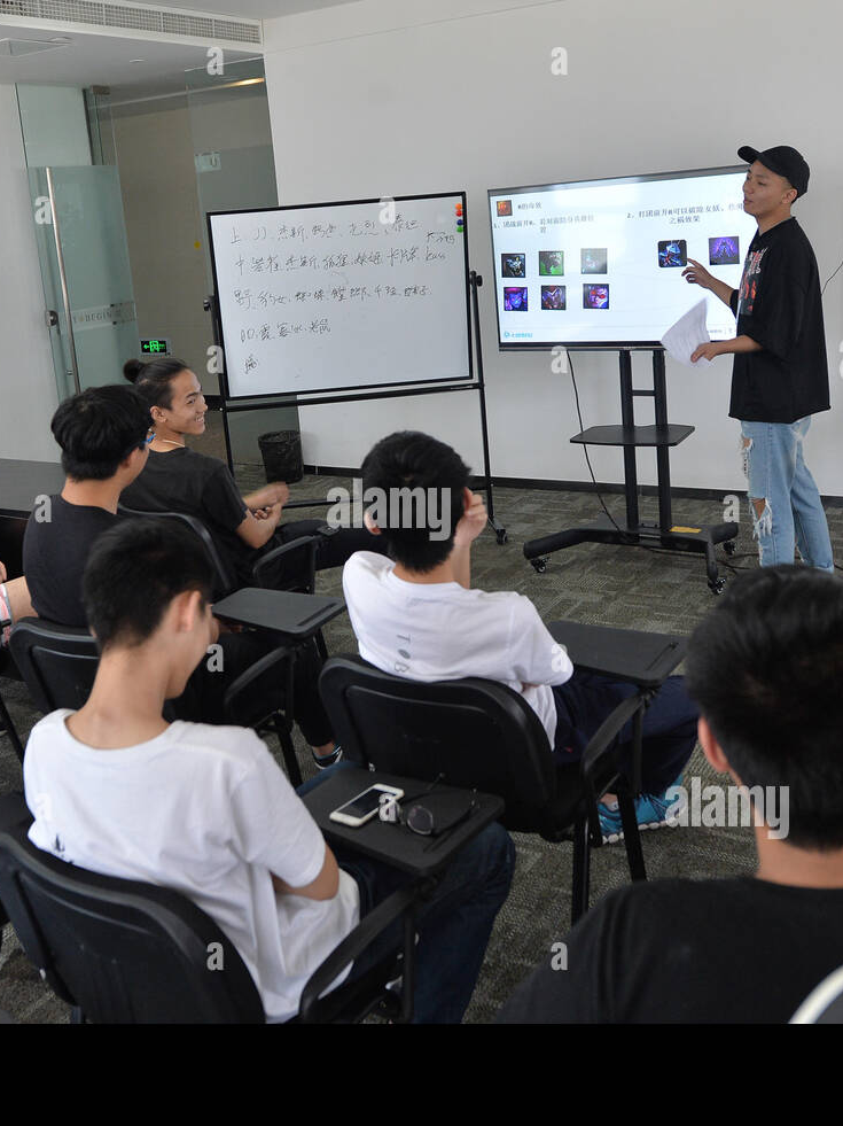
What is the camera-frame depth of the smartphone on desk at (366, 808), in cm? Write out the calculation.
Opposite edges: (328, 815), (399, 804)
True span parallel to the image plane ≈ 11.3 cm
Apparent span = √((399 − 328)² + (815 − 804)²) = 72 px
Focal length ≈ 1080 px
Distance from the camera = focal length × true span ÷ apparent span = 1080 × 11.3 ÷ 72 = 169.5 cm
